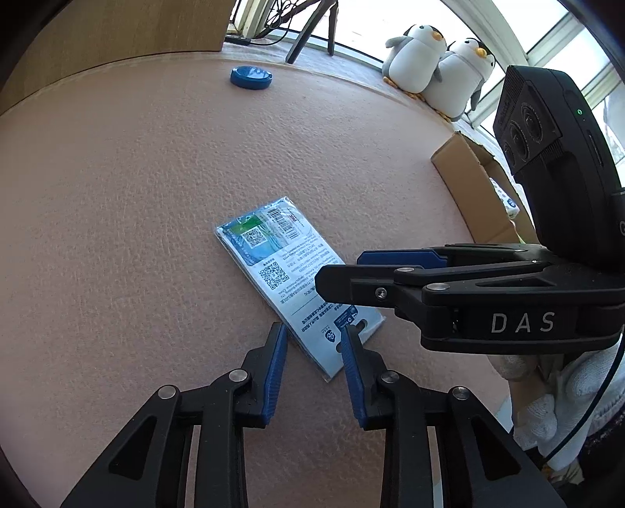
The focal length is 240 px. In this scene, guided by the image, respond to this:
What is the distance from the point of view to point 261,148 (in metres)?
0.178

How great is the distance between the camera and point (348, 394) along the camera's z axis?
0.130 m

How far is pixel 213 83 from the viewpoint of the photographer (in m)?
0.194

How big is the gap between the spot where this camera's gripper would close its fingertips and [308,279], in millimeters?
30

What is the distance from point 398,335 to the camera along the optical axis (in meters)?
0.160

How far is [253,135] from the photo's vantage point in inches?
7.12

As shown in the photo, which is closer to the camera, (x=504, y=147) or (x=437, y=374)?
(x=504, y=147)

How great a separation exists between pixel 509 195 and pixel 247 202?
17.43 inches

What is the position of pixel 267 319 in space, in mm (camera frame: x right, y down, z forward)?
(-26, 30, 130)

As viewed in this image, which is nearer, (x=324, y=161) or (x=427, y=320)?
(x=427, y=320)

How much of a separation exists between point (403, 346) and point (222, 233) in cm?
14.3

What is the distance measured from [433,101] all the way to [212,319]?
709 mm

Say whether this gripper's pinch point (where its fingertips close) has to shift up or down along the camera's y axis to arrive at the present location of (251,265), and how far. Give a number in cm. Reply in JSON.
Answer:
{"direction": "up", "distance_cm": 3.6}

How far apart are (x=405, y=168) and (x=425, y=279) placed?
0.225 meters

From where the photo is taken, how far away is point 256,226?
144 mm

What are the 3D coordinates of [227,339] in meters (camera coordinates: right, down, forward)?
(-0.045, 0.038, 0.117)

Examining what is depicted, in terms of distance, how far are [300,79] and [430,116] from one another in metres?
0.353

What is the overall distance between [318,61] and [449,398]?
511 mm

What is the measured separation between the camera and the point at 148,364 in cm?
9.3

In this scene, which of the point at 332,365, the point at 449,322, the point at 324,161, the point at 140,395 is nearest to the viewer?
the point at 449,322

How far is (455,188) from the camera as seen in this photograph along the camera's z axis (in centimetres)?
27.7

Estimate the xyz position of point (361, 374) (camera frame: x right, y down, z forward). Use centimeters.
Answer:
(1.7, 3.9, 8.0)

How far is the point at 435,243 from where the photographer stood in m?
0.222

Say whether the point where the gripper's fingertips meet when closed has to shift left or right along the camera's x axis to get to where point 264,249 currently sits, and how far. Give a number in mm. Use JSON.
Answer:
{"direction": "left", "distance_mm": 29}

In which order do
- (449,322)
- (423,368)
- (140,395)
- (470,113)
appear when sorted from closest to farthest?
1. (449,322)
2. (140,395)
3. (423,368)
4. (470,113)

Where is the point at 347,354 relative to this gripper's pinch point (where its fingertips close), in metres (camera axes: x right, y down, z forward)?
(0.014, 0.003, -0.033)

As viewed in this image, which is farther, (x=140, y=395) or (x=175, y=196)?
(x=175, y=196)
